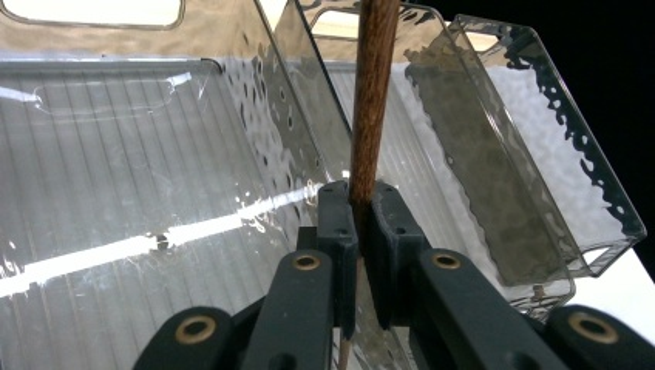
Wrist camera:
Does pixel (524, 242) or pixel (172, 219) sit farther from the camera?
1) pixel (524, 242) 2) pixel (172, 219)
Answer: 1)
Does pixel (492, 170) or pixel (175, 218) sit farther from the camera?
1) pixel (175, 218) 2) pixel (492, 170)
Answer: 2)
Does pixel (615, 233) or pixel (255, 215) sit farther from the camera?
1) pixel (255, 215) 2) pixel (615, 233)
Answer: 2)
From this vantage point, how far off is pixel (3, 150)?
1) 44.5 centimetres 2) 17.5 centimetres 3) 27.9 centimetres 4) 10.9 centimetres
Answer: 2)
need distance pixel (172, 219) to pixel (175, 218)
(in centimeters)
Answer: 0.2 centimetres.
